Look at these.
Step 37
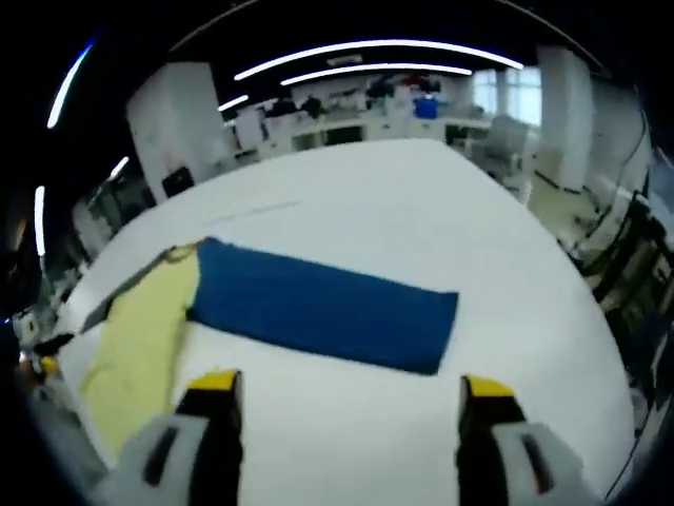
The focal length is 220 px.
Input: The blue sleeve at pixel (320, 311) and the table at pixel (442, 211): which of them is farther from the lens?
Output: The table, I'd say.
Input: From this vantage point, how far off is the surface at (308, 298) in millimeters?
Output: I'd estimate 235mm.
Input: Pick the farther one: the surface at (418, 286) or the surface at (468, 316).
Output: Probably the surface at (418, 286).
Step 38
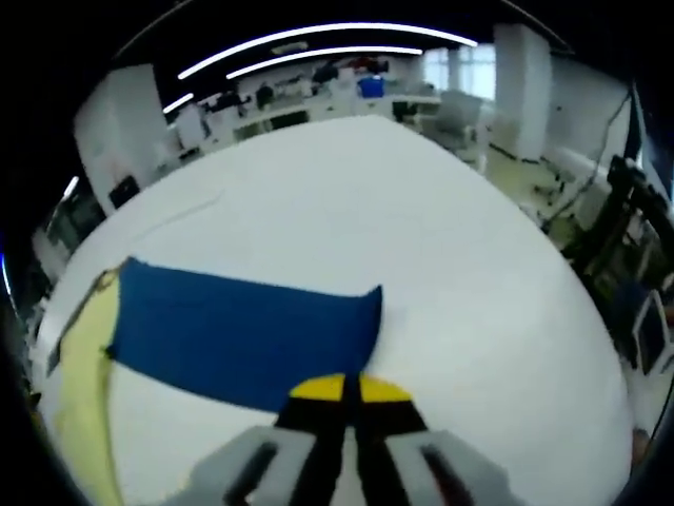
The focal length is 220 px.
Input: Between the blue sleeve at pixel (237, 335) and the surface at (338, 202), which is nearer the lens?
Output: the blue sleeve at pixel (237, 335)
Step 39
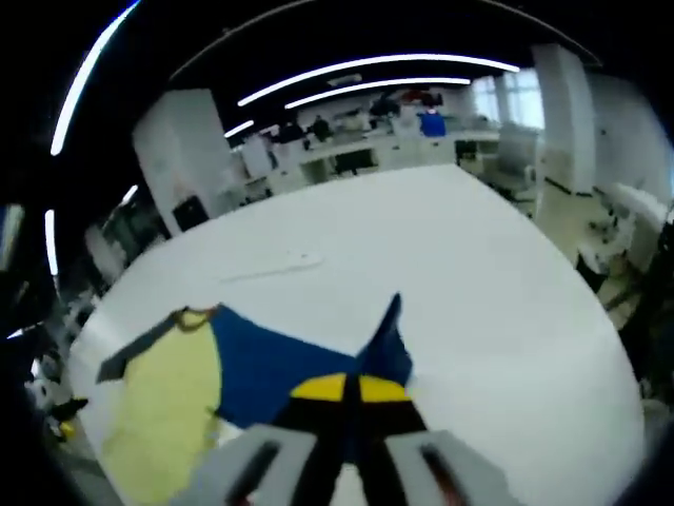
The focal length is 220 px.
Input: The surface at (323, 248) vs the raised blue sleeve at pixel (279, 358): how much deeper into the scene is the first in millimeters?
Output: 198mm behind.
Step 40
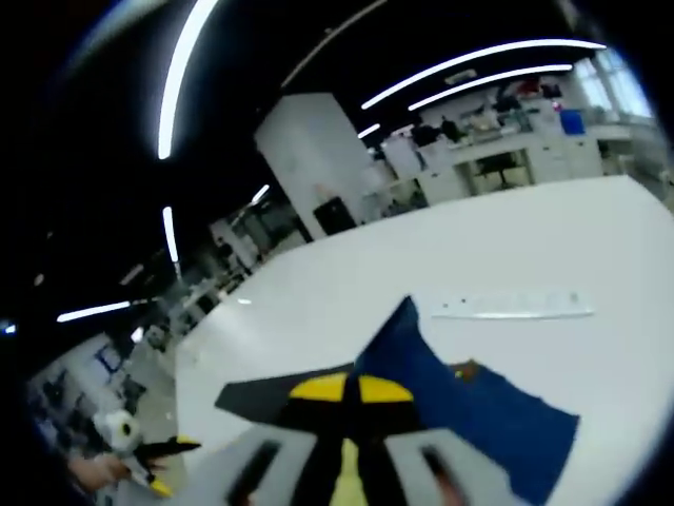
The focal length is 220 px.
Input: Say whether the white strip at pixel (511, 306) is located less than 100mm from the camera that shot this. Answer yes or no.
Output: no
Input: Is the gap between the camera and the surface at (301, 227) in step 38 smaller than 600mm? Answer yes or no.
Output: yes
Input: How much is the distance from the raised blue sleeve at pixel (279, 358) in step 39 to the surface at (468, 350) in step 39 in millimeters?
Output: About 225mm, straight-line.
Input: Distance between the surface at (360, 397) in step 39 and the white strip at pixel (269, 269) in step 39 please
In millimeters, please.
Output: Looks like 394mm.
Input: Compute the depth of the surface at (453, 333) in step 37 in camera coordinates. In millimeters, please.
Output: It's roughly 177mm from the lens.
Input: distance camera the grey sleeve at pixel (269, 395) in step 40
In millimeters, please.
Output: 377mm from the camera.
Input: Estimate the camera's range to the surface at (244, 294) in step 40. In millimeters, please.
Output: The surface at (244, 294) in step 40 sits about 1256mm away.
